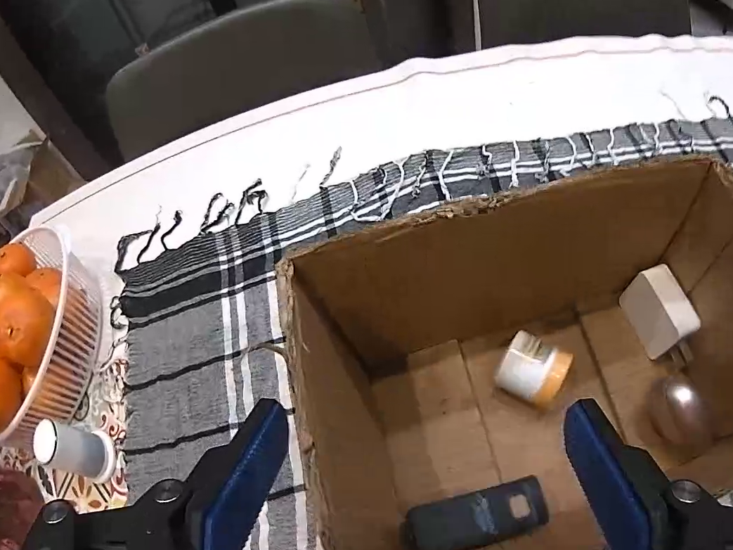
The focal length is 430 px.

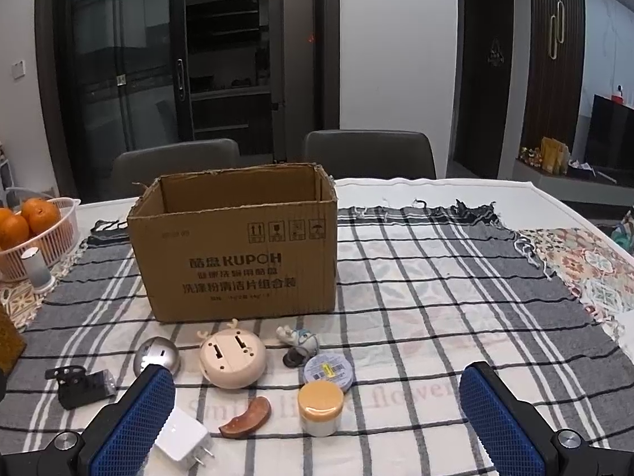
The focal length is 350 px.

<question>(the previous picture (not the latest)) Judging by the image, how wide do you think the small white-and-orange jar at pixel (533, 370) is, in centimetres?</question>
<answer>Maybe 4.1 centimetres.</answer>
